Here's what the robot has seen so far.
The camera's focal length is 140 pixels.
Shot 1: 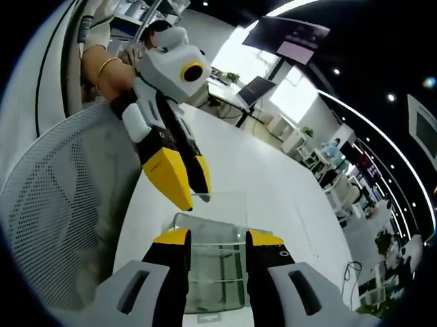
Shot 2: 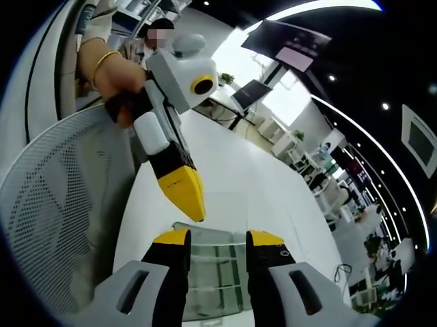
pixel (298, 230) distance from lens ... 0.49 metres
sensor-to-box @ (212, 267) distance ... 0.22 metres
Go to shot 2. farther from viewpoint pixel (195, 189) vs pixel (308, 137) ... pixel (308, 137)
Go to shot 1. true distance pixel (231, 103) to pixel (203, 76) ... 0.67 metres
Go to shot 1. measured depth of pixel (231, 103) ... 0.76 metres
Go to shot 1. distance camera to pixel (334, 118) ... 4.43 metres
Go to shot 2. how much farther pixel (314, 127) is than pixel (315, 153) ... 1.47 metres
